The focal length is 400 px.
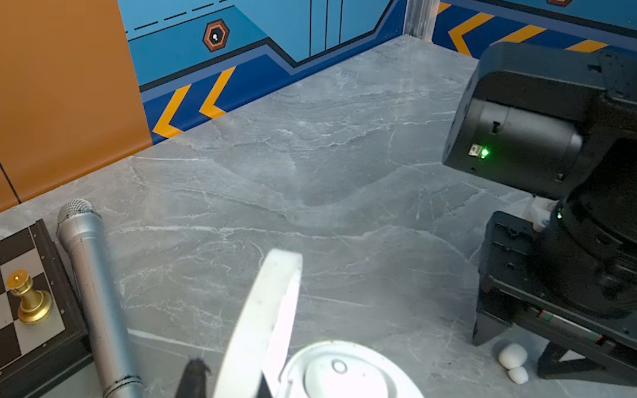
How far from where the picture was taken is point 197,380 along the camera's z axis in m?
0.085

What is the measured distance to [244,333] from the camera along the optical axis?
8.6 cm

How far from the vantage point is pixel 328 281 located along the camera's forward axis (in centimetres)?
41.2

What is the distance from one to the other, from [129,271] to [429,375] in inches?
11.40

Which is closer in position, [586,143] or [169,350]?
[586,143]

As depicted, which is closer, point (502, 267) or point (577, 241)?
point (577, 241)

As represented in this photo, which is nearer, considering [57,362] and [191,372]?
[191,372]

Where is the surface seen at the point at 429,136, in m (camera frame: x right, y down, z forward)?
(0.142, -0.082, 0.588)

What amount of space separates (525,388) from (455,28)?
650 millimetres

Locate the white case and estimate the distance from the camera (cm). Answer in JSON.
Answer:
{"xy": [345, 397], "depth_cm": 11.4}

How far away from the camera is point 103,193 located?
1.555ft

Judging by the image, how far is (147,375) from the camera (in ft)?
1.088

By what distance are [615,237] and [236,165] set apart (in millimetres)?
380

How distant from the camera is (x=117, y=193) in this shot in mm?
476

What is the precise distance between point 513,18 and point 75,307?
78.6 centimetres

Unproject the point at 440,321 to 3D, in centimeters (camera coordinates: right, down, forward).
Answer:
(9.9, 9.7, 39.5)

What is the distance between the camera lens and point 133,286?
1.270 feet

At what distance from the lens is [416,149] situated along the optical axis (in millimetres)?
566
